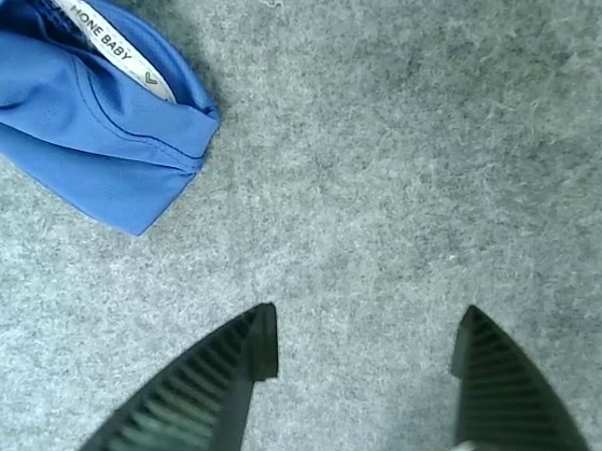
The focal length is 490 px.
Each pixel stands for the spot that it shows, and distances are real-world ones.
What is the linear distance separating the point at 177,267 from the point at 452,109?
133 millimetres

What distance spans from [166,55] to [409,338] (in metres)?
0.15

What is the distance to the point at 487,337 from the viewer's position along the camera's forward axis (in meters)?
0.12

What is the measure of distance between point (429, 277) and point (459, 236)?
22 millimetres

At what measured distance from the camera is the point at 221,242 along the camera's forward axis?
0.690 feet

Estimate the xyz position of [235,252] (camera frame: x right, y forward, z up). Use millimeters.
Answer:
(-29, 211, -12)

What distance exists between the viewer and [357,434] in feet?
0.76

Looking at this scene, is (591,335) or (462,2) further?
(591,335)

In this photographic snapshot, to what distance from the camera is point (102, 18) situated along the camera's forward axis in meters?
0.17

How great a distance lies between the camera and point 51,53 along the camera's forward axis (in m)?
0.17

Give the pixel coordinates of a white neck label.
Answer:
(109, 45)

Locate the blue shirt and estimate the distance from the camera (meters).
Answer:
(83,120), 0.174 meters

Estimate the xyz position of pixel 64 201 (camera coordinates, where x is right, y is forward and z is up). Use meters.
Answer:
(-0.101, 0.209, 0.010)

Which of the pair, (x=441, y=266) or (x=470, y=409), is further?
(x=441, y=266)

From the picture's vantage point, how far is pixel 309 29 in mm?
187

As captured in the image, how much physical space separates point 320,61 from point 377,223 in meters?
0.07

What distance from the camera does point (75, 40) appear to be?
174mm

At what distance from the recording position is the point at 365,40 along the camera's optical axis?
18.7cm
